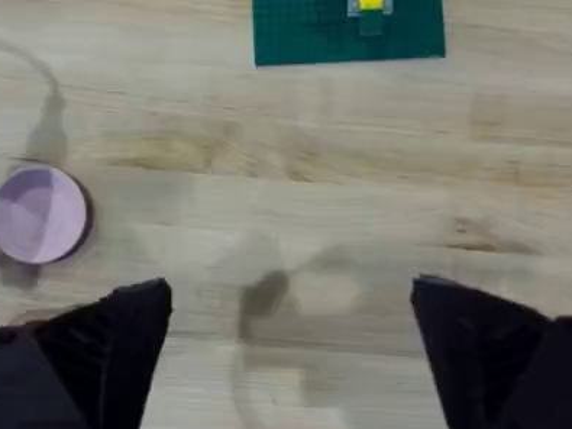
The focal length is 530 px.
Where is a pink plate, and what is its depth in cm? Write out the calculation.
Position in the image: (38, 210)
Endpoints: (38, 165), (38, 263)
Apparent size = 263 − 165 = 98 px
True size ≈ 7.9 cm
Distance = focal length × true size ÷ apparent size = 530 × 7.9 ÷ 98 = 42.7 cm
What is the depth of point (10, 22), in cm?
45.0
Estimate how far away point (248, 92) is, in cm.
44.4
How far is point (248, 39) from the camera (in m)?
0.448
